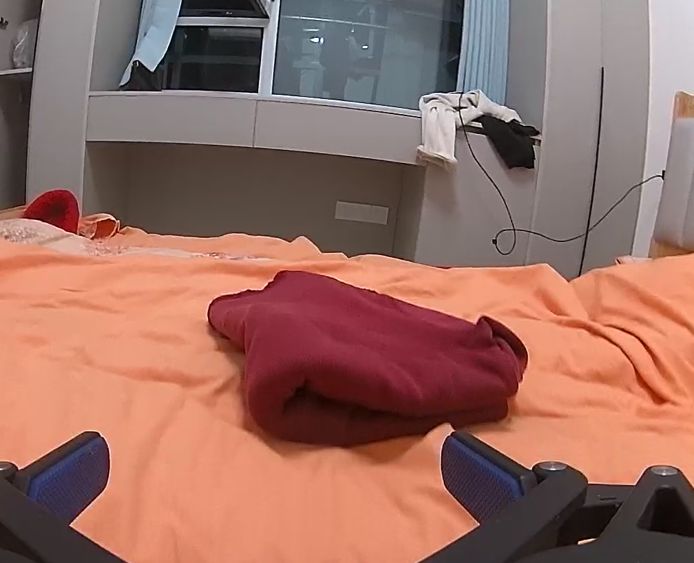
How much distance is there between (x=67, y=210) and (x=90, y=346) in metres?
1.067

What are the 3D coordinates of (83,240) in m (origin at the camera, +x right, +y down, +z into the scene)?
(-0.574, -0.098, 1.025)

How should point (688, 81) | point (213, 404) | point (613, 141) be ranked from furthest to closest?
point (613, 141) > point (688, 81) > point (213, 404)

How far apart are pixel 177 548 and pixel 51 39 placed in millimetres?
2214

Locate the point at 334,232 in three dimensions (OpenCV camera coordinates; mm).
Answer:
(-57, -242, 2513)

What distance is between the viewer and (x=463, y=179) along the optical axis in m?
1.964

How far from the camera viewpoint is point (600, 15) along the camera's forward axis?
1849mm

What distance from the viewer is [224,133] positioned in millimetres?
1886

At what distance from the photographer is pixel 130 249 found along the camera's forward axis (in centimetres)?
103.5

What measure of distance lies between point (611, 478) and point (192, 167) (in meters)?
2.395

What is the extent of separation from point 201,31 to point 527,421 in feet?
8.888

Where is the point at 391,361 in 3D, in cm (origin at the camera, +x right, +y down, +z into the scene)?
(3.1, 5.4, 34.6)

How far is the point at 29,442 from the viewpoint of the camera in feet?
0.703

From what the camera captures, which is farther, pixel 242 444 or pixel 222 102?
pixel 222 102

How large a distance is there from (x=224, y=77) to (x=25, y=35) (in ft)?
3.523

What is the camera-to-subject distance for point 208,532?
0.200m

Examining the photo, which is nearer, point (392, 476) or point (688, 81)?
point (392, 476)

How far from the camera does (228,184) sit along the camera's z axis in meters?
2.422

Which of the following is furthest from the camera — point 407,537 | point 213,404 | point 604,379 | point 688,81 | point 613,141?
point 613,141

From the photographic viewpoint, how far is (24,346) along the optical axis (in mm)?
369

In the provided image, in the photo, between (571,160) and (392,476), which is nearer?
(392,476)

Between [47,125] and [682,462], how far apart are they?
223.0 centimetres

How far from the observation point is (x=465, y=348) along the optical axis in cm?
39.9
